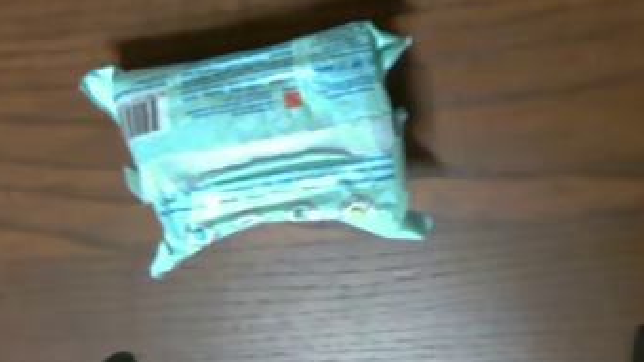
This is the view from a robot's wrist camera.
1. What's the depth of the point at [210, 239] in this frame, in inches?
About 8.5 in
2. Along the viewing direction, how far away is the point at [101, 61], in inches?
About 9.9 in
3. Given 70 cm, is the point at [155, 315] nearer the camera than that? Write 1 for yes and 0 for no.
1
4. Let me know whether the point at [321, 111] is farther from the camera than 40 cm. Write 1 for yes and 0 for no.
0
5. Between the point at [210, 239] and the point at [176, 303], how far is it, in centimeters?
About 6.6 cm
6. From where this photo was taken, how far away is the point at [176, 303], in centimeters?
About 26.9 cm
